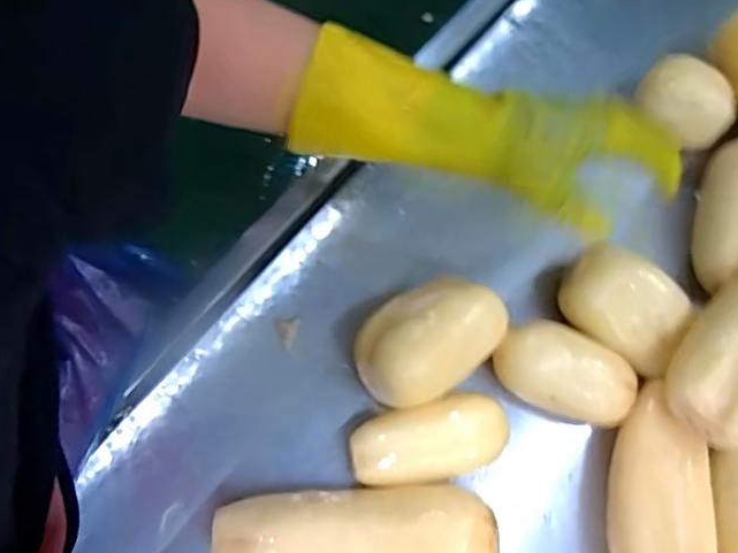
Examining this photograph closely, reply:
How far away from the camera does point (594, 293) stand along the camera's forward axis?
19.89 inches

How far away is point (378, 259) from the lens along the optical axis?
0.552 metres

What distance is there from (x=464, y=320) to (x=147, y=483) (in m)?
0.265

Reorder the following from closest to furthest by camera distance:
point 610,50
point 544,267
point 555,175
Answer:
point 555,175 → point 544,267 → point 610,50

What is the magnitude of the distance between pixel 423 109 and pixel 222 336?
236 millimetres

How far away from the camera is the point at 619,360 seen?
1.636 feet

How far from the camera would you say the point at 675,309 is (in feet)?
1.666

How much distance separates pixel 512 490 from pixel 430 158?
26.9 cm

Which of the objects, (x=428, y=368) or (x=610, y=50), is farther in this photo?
(x=610, y=50)

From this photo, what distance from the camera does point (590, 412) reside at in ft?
1.639

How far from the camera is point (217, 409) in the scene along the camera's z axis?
507 millimetres

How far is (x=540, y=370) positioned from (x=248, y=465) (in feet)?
0.774

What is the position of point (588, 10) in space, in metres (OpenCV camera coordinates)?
(0.209, -0.252, 0.634)

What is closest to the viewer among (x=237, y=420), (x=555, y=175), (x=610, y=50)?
(x=555, y=175)

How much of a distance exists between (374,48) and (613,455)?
35.5cm

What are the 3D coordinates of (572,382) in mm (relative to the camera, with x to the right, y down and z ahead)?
(155, 81, 496)

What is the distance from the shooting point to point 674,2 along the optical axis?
64.3cm

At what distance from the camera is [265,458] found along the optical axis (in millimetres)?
504

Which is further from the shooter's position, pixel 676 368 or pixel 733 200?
pixel 733 200

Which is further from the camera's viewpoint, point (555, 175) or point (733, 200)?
point (733, 200)

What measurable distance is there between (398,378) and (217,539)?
16.6cm

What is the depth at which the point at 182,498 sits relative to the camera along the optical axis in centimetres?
48.6

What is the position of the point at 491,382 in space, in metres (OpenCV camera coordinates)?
(0.097, 0.085, 0.520)
